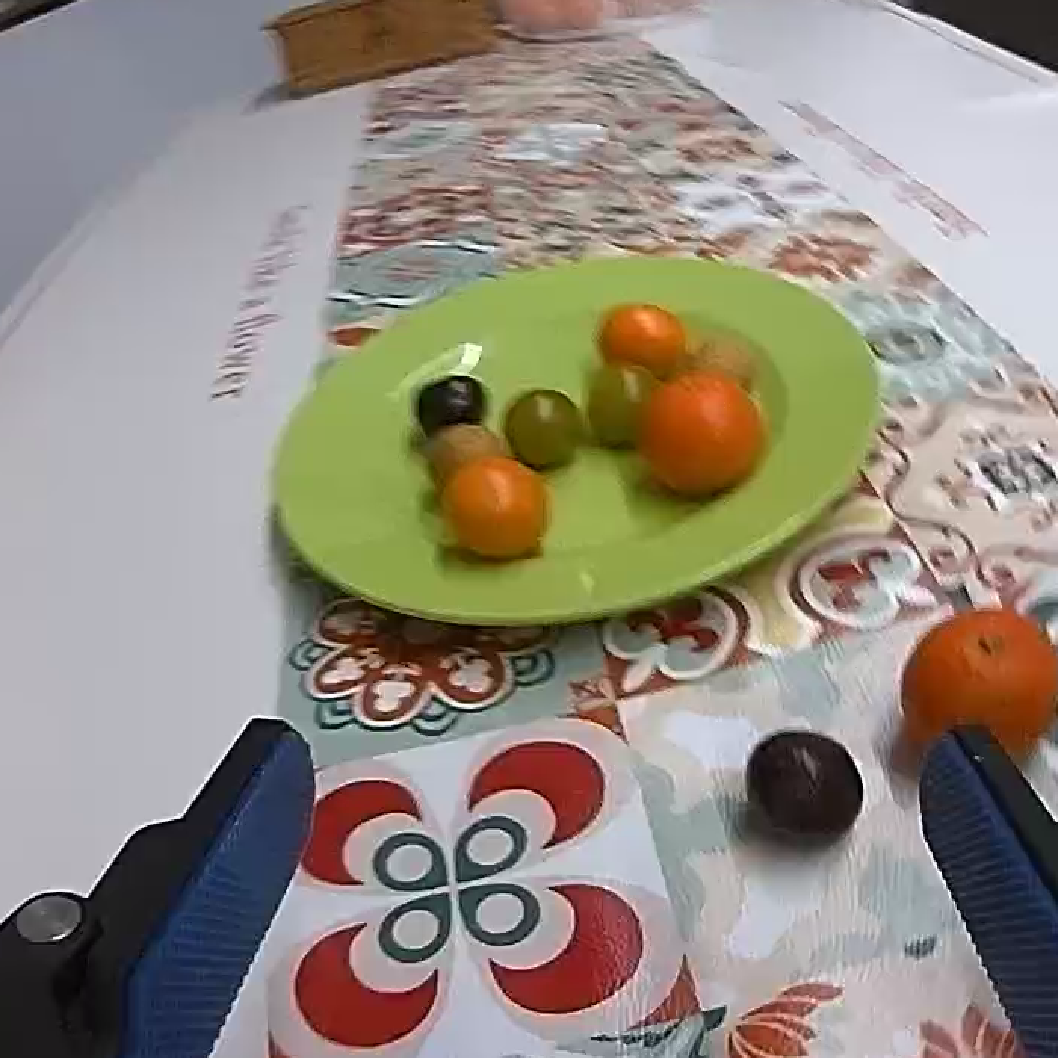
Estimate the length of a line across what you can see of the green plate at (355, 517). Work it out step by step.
Physical size ≈ 21.2 cm
Opposite edges: (271, 492), (882, 393)
Size in the image = √((882 − 271)² + (492 − 393)²) = 619 px
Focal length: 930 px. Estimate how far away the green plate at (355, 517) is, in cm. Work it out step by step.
Depth = focal length × physical size / size in the image = 930 × 21.2 / 619 = 31.9 cm
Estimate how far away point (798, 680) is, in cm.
24.2
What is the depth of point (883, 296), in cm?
39.7
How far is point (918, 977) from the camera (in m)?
0.172
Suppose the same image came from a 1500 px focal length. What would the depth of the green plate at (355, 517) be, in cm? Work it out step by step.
Depth = focal length × physical size / size in the image = 1500 × 21.2 / 619 = 51.4 cm
